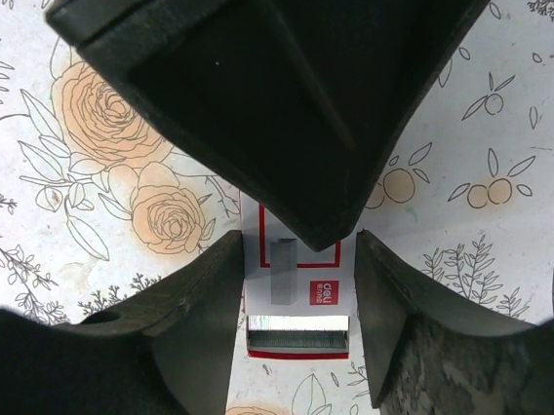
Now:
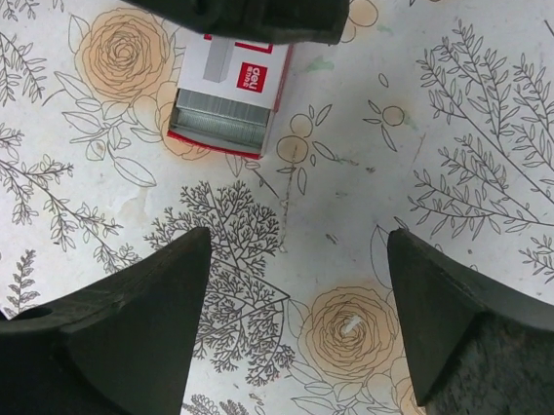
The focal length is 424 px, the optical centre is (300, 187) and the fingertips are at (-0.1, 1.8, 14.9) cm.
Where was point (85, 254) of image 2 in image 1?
[5, 294]
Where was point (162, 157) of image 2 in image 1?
[125, 237]
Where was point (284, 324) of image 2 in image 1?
out of view
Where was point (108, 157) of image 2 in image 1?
[62, 212]
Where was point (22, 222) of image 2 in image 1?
out of view
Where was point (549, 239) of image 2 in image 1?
out of view
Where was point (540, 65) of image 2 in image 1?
[525, 303]
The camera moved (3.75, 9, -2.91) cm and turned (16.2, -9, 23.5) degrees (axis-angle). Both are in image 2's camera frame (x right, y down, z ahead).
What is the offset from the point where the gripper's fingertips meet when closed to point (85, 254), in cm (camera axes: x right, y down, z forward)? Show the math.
Same point in image 1: (5, 294)
Lens distortion: small
Without the rotation = (5, 294) rotated by (-16.2, 9, -23.5) degrees = (151, 525)
Shift in y = 525 - 254 = 271 px
Pixels from centre = 525 - 187 = 338 px
Depth = (focal length · move down - pixels from centre · move ahead) / shift = (424 · 9 - 338 · (-2.91)) / 271 = (3816 - (-983.58)) / 271 = 4799.58 / 271 = 17.7 cm
Right of the camera ≈ -9.1 cm
Down from the camera ≈ 2.9 cm
Offset = (right, down, depth) - fingertips = (-9.1, 2.9, 17.7) - (-0.1, 1.8, 14.9) = (-9.0, 1.1, 2.8) cm
Between the fingers? no
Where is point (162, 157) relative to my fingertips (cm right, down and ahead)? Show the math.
Same point in image 1: (125, 237)
Lens distortion: small
Without the rotation = (125, 237) rotated by (-16.2, 9, -23.5) degrees = (245, 415)
Shift in y = 415 - 157 = 258 px
Pixels from centre = 415 - 187 = 228 px
Depth = (focal length · move down - pixels from centre · move ahead) / shift = (424 · 9 - 228 · (-2.91)) / 258 = (3816 - (-663.48)) / 258 = 4479.48 / 258 = 17.4 cm
Right of the camera = (x - centre x) · depth / focal length = (162 - 300) · 17.4 / 424 = -5.7 cm
Down from the camera = (y - centre y) · depth / focal length = (157 - 187) · 17.4 / 424 = -1.2 cm
Offset = (right, down, depth) - fingertips = (-5.7, -1.2, 17.4) - (-0.1, 1.8, 14.9) = (-5.6, -3.0, 2.5) cm
Between the fingers? no
